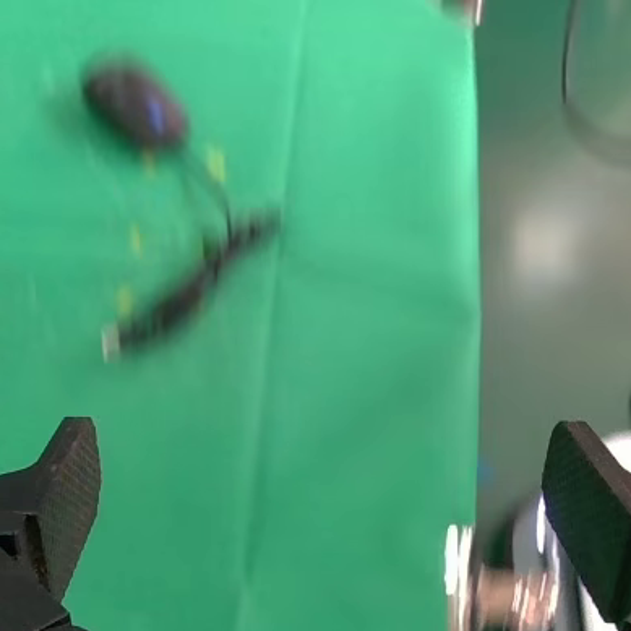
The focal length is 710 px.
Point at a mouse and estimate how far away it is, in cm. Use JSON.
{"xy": [133, 101], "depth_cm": 58.1}
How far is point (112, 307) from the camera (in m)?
0.52
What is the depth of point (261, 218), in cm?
56.8
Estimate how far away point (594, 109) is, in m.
1.12
